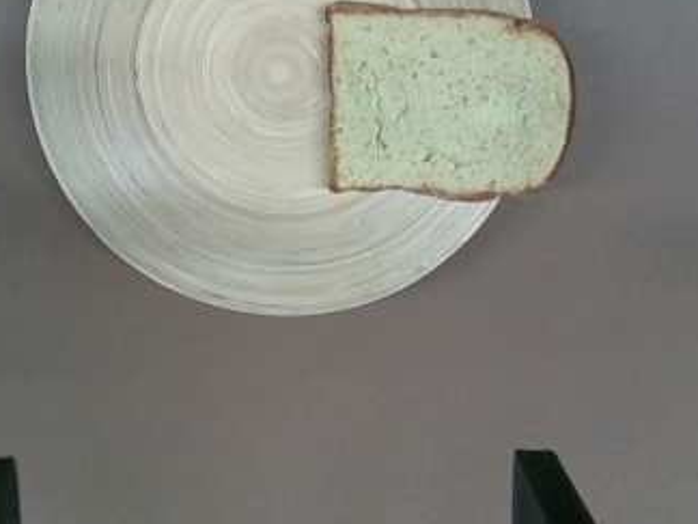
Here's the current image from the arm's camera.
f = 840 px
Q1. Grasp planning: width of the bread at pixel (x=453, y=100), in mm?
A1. The bread at pixel (x=453, y=100) has a width of 140 millimeters.

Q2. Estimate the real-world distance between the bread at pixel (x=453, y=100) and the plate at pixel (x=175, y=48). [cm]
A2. The bread at pixel (x=453, y=100) and the plate at pixel (x=175, y=48) sit about 17.4 centimeters from each other.

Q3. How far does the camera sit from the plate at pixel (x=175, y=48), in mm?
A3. The plate at pixel (x=175, y=48) is at a depth of 519 millimeters.

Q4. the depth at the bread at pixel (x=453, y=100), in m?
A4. The bread at pixel (x=453, y=100) has a depth from the camera of 0.481 meters.

